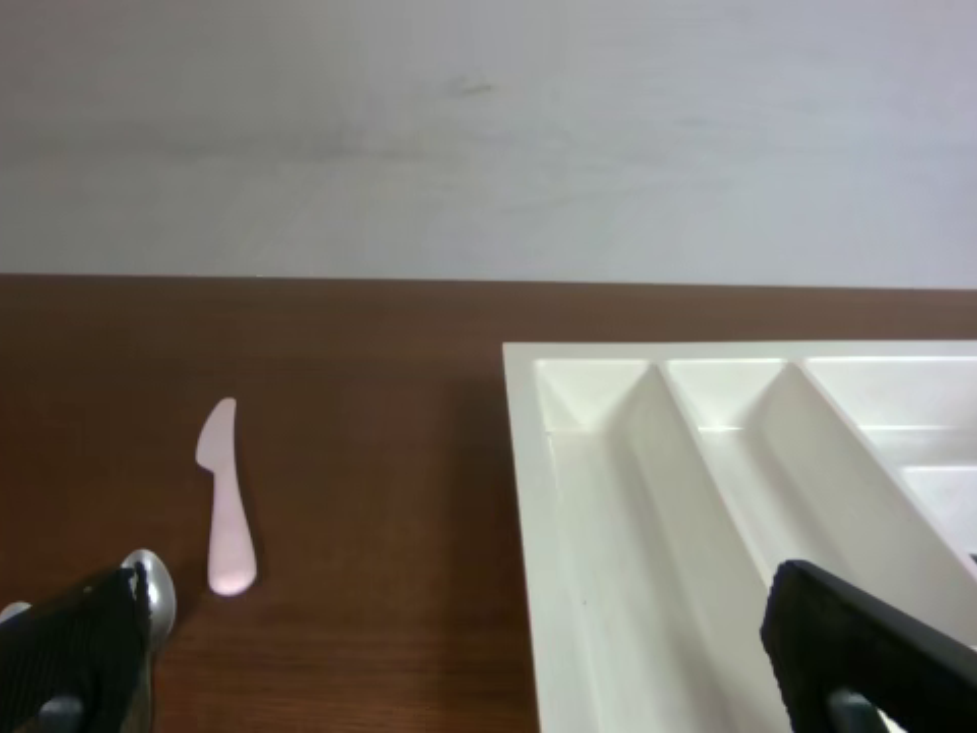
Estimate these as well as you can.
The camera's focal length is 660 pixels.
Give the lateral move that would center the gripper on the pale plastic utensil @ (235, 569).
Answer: Maybe 10.5 cm to the left.
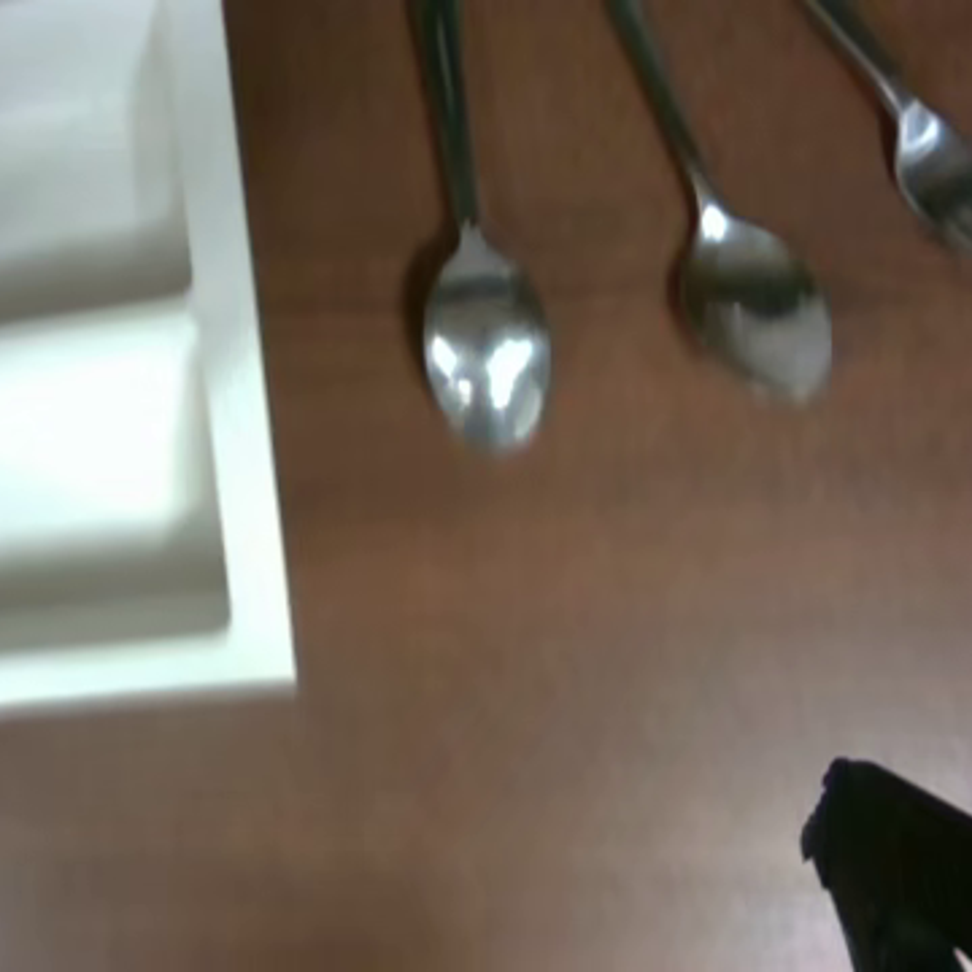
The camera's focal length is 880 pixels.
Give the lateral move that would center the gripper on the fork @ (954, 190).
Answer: Maybe 18.1 cm to the right.
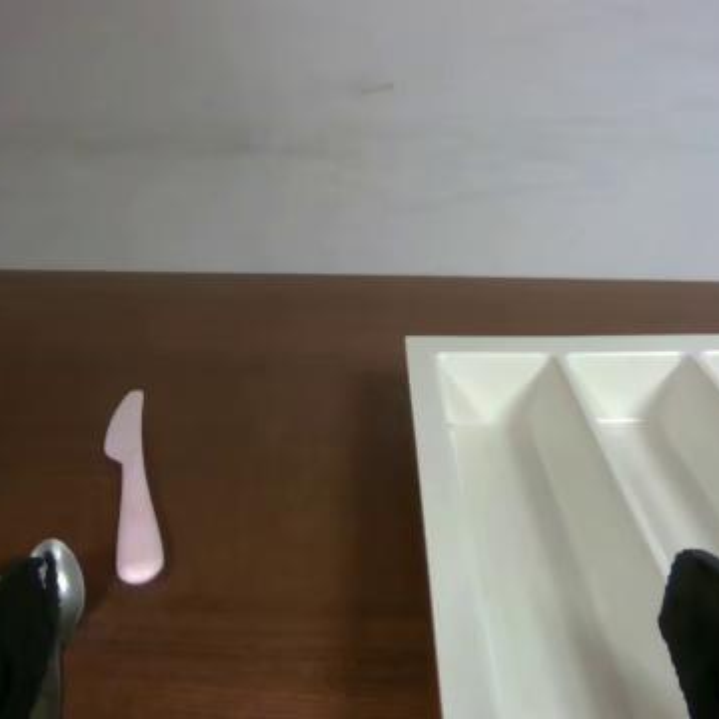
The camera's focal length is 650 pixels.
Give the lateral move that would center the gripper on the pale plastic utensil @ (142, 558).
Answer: Maybe 10.5 cm to the left.
